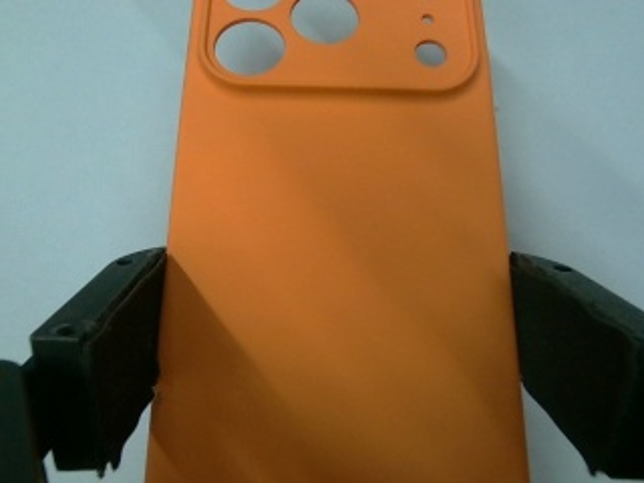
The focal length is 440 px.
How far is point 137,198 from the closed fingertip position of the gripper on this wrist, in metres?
0.067

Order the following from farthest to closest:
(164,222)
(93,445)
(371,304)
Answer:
(164,222) > (371,304) > (93,445)

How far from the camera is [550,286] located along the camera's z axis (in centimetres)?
7.6

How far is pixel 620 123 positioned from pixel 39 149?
18.9cm

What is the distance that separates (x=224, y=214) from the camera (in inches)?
3.33

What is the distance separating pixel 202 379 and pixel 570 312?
0.205 ft

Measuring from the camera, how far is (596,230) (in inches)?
5.26

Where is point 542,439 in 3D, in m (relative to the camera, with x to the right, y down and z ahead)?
(0.053, 0.048, 0.110)

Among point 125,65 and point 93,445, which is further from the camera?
point 125,65

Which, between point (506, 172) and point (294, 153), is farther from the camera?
point (506, 172)

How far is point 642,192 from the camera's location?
0.137 metres

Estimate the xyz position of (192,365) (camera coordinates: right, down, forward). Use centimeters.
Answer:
(-2.4, 2.2, 7.8)

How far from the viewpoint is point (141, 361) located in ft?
0.237

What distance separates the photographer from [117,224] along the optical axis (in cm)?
13.3

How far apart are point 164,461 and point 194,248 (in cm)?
3.8

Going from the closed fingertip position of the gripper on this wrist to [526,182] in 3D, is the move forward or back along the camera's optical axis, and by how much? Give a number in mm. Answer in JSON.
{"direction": "forward", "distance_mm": 25}

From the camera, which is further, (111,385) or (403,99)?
(403,99)

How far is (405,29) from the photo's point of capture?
0.096 metres

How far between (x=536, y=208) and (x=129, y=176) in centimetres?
12.7

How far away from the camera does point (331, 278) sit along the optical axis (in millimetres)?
83

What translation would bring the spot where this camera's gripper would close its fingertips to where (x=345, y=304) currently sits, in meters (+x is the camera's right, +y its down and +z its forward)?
(0.003, 0.005, -0.031)

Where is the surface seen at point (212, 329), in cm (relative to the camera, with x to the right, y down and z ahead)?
(-2.0, 1.6, 8.0)

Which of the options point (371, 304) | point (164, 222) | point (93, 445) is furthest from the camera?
point (164, 222)

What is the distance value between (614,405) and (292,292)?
0.051 meters

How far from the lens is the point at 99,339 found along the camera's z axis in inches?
2.32

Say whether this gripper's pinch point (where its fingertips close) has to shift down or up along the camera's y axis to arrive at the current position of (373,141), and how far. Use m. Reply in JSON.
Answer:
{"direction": "up", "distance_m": 0.027}

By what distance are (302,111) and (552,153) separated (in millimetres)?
91
